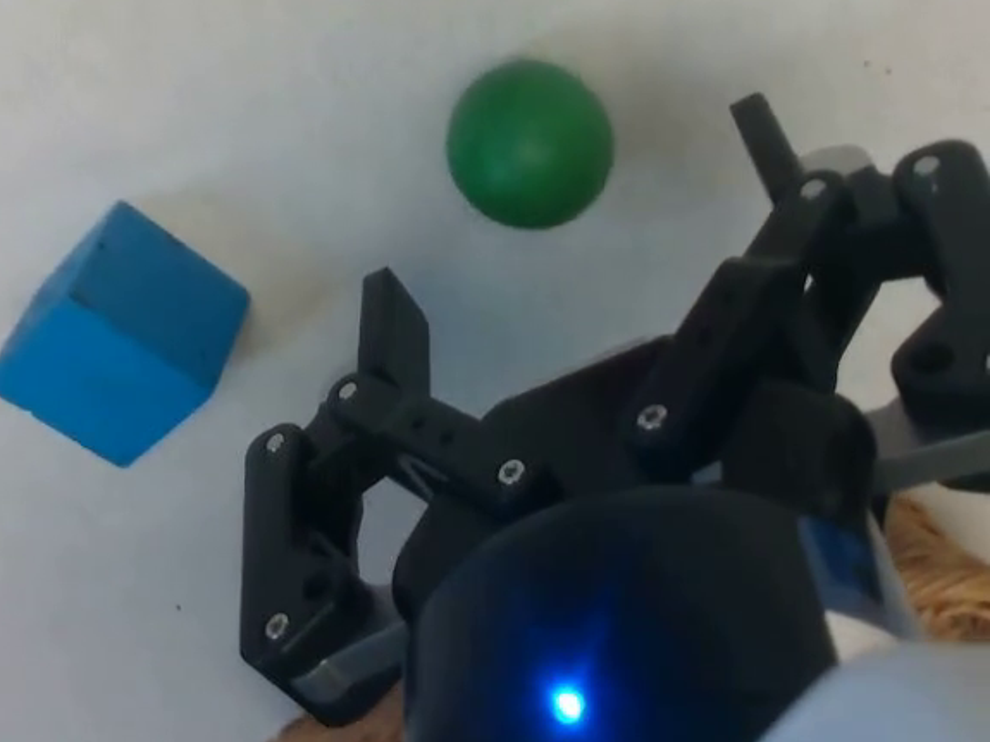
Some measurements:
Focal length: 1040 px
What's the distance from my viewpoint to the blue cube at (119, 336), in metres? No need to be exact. approx. 0.29 m
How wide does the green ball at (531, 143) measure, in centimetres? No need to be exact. approx. 4 cm
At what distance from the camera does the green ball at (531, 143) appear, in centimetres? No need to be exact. approx. 25 cm
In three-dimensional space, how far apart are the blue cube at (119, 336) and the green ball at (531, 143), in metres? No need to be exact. approx. 0.13 m
